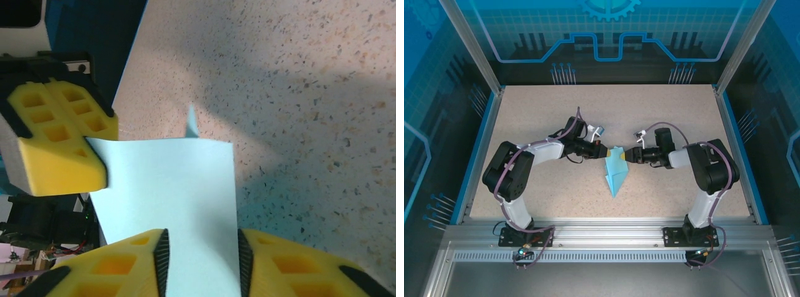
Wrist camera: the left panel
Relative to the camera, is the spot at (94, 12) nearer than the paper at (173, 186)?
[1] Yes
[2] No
[2]
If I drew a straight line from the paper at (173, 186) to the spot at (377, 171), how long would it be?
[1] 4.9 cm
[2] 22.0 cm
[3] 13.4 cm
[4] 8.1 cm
[4]
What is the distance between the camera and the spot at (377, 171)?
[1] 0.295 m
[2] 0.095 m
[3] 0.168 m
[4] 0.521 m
[2]
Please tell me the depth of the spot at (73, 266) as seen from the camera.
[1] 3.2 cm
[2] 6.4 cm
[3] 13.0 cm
[2]
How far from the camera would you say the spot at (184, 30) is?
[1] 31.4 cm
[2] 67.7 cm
[1]
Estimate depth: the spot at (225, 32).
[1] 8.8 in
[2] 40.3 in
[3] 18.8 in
[1]
